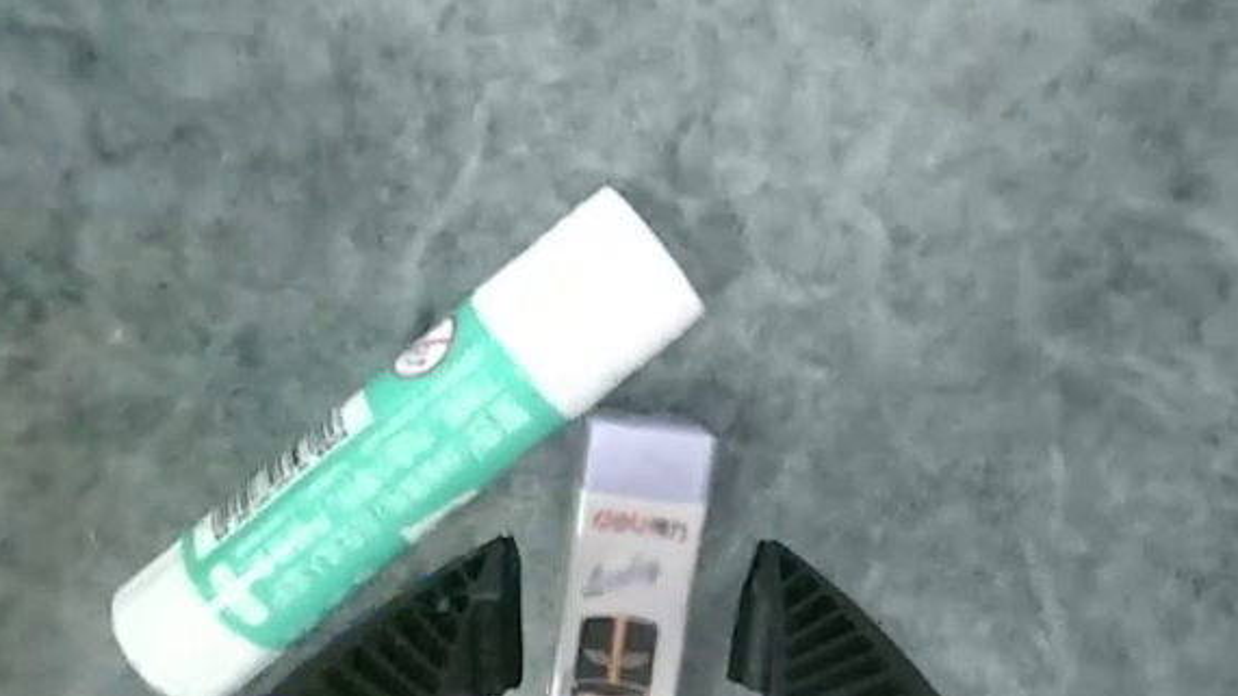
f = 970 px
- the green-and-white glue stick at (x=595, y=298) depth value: 12 centimetres.
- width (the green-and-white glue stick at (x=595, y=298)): 2 centimetres.
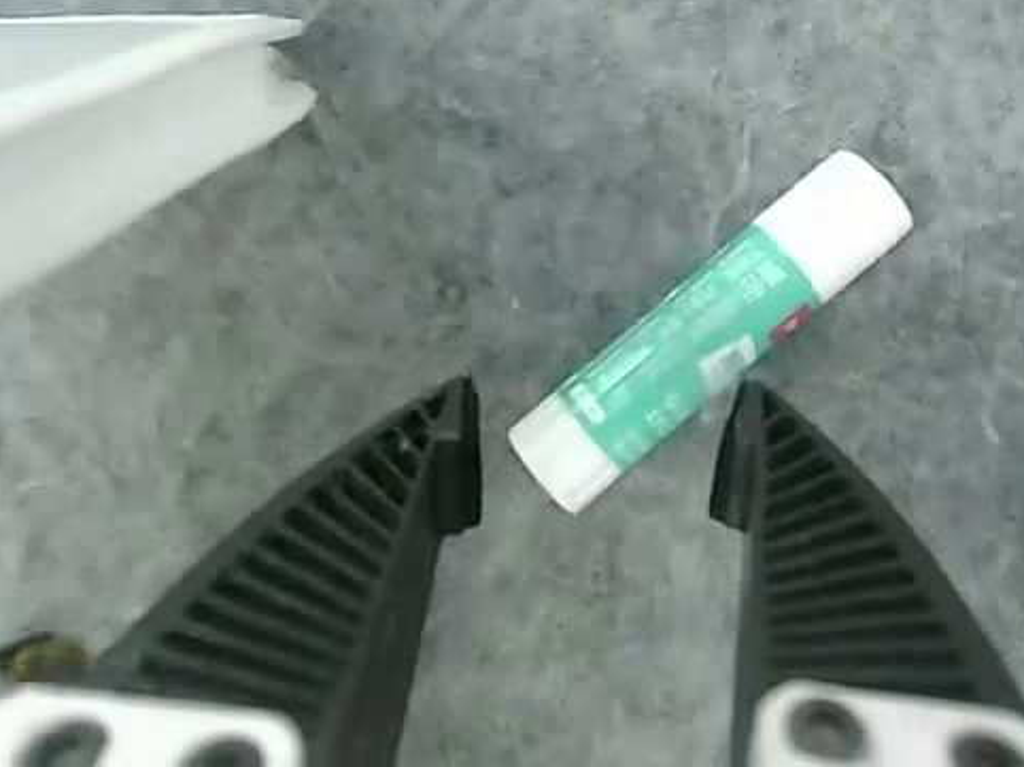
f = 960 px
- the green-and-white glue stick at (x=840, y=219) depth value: 17 centimetres.
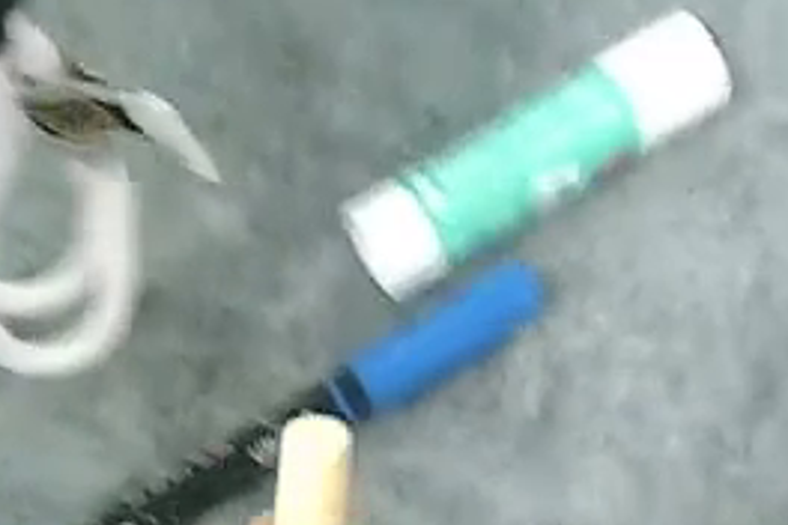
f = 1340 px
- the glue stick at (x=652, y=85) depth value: 27 centimetres.
